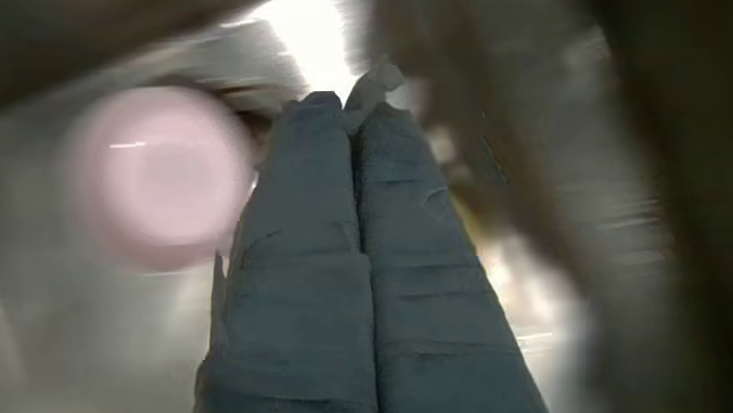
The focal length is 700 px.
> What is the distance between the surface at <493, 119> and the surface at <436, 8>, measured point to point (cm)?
Around 8.1 centimeters.
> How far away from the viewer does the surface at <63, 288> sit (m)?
It's about 0.508 meters away.
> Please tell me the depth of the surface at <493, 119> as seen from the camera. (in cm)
It's 45.9 centimeters away.
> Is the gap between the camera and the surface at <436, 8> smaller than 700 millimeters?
Yes.
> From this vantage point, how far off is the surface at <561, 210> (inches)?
Approximately 18.1 inches.
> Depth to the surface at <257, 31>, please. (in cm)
Roughly 47.3 centimeters from the viewpoint.
